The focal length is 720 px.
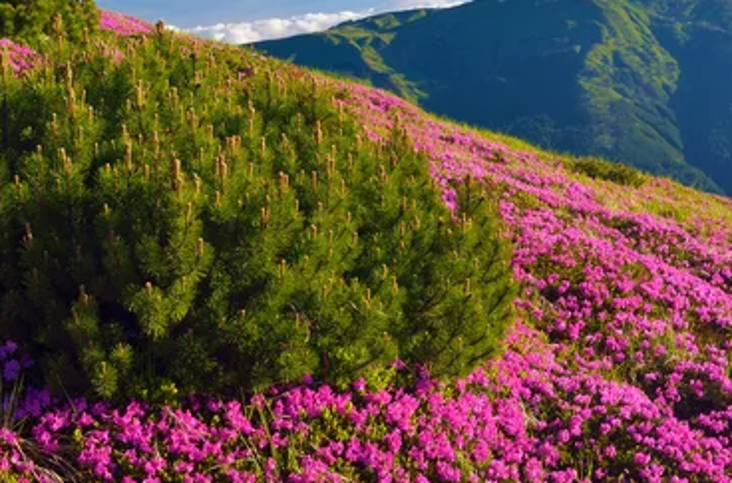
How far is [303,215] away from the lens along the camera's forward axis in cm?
839

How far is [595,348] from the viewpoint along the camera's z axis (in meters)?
13.1

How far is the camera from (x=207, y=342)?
798 centimetres

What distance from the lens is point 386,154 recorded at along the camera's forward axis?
11.0 meters

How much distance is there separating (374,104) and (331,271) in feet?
69.0

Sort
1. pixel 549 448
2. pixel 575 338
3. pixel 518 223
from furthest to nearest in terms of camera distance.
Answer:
pixel 518 223 → pixel 575 338 → pixel 549 448

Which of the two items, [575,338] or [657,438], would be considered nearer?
[657,438]

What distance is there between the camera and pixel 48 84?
29.9ft

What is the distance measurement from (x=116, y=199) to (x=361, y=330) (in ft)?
10.3

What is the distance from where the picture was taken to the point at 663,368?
12.9m

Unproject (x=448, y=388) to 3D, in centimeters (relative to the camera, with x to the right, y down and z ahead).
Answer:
(114, 207, 1027)

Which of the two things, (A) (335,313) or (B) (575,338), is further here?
(B) (575,338)

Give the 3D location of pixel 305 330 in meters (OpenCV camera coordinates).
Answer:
(-0.68, 1.00, 7.99)

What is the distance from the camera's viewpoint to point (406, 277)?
948 centimetres

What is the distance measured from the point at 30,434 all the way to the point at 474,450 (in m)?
5.37

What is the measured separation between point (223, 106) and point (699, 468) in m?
8.28

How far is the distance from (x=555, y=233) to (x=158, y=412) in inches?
454

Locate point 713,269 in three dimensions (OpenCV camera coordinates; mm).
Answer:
(8125, 652, 17838)

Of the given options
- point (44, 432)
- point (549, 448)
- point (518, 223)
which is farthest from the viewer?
point (518, 223)

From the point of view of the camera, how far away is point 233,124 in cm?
1048

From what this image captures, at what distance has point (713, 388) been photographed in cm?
1226

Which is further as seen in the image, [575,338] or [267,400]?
[575,338]

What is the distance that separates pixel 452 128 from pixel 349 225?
22033 millimetres
